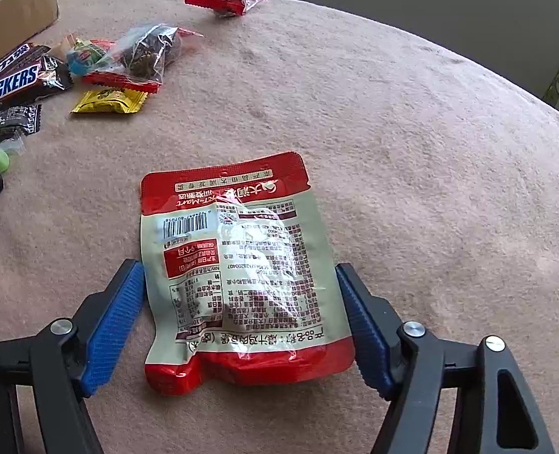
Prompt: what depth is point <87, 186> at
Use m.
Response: 0.129 metres

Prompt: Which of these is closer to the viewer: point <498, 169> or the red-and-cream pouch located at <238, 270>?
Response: the red-and-cream pouch located at <238, 270>

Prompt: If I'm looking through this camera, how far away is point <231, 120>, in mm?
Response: 163 millimetres

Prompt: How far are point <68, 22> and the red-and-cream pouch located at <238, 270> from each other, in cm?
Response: 31.8 centimetres

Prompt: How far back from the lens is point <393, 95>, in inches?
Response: 7.7 inches

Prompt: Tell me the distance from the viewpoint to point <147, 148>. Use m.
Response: 0.145 metres

